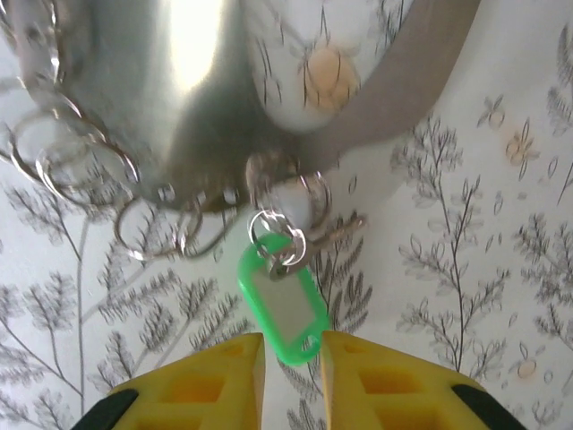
**Is the spot at 268,304 more than 0.21m from where the picture was taken? Format: JSON**
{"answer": false}

**distance the spot at 268,304 and the spot at 326,93
(in m) Format: JSON**
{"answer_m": 0.064}

**Can you tell if the spot at 256,411 is more than 0.05m away from the camera? Format: JSON**
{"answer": true}

**Estimate how far from the lens the spot at 118,396 is. (in m) Format: JSON**
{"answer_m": 0.061}

**So how far away from us is the spot at 326,93 in this picture (m)? Format: JSON**
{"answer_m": 0.101}

**At what distance from the camera does the spot at 116,150 appear (m)? Format: JSON**
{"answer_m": 0.095}

**I'm wondering how far the spot at 118,396 is from the spot at 521,17. (in m) Format: JSON**
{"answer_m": 0.144}

**how far away is the spot at 440,274 from the camera in this shot
(in m) Format: JSON**
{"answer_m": 0.126}

